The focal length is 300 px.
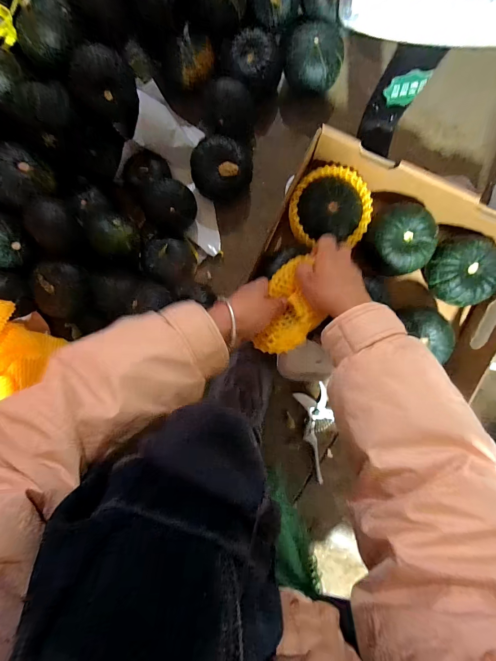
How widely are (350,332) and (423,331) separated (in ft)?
0.611

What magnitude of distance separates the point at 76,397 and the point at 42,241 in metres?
0.357

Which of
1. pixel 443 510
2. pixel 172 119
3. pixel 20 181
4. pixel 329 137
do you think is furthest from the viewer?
pixel 172 119

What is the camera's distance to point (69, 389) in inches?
9.54

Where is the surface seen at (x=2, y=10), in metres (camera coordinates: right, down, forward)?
(-0.319, -0.417, 0.384)

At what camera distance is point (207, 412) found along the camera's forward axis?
21.0 cm

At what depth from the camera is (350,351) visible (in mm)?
291

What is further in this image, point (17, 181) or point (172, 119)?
point (172, 119)

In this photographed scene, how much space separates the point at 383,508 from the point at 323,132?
1.404 ft

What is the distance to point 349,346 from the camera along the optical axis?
0.955 feet

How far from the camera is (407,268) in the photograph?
411 millimetres

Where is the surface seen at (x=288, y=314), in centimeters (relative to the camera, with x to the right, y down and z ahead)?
(5.5, -2.2, 39.7)

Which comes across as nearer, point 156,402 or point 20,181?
point 156,402

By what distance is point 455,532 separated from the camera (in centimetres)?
20.6

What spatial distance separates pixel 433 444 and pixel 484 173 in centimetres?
57.0

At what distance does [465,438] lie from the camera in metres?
0.236

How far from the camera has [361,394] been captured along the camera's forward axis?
0.266 m

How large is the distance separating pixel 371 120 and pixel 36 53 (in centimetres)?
50.5

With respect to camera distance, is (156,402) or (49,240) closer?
(156,402)

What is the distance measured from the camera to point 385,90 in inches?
15.73

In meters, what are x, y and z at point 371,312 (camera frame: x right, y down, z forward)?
(0.124, -0.018, 0.296)

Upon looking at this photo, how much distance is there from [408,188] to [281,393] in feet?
1.317

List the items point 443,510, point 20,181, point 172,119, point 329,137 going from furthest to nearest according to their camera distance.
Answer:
point 172,119, point 20,181, point 329,137, point 443,510
